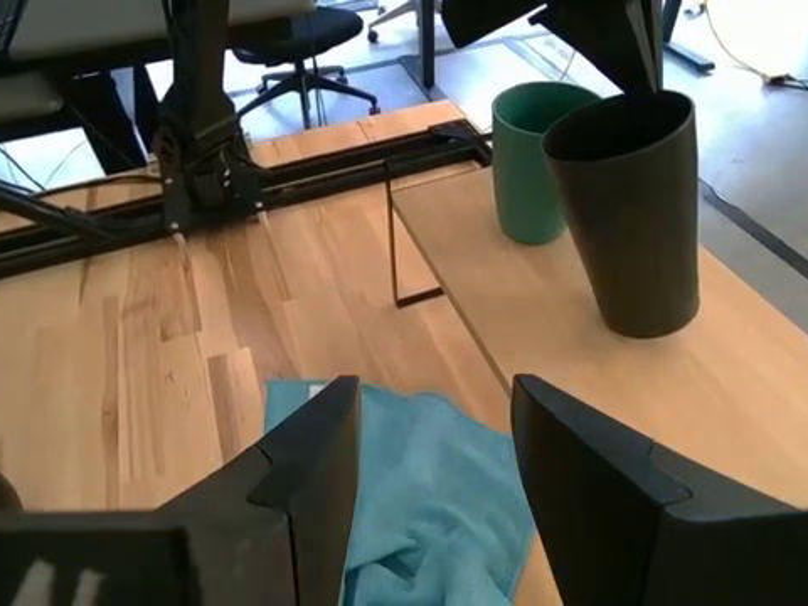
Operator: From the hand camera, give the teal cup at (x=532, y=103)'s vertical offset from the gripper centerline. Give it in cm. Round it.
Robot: up by 5 cm
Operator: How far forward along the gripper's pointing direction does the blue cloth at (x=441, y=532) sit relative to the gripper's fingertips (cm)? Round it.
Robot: 23 cm
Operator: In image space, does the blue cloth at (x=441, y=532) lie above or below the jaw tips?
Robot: below
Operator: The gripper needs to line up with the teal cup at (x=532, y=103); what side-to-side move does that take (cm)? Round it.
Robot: right by 9 cm
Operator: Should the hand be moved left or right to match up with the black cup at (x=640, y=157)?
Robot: right
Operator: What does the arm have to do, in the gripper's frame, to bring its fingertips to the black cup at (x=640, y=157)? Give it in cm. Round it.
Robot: right by 11 cm / up by 3 cm / forward by 18 cm
